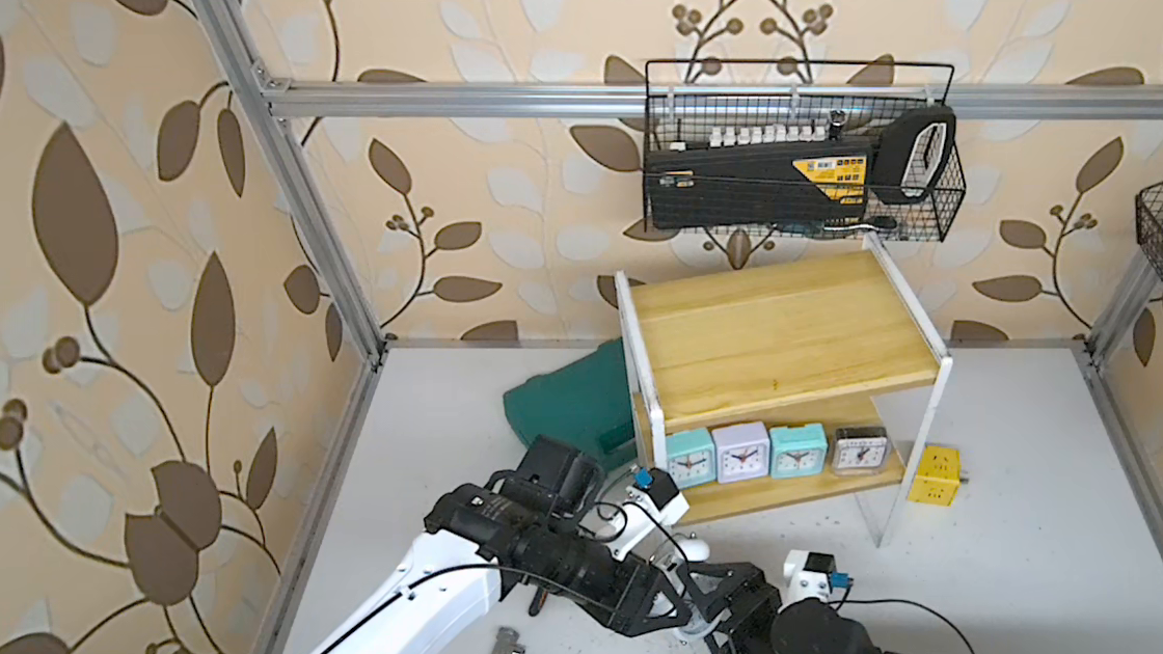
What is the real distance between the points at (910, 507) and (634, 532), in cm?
48.4
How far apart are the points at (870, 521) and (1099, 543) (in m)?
0.30
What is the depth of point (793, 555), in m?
0.77
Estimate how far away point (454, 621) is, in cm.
52.6
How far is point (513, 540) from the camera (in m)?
0.56
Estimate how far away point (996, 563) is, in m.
0.99
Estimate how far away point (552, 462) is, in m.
0.64
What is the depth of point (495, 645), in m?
0.91
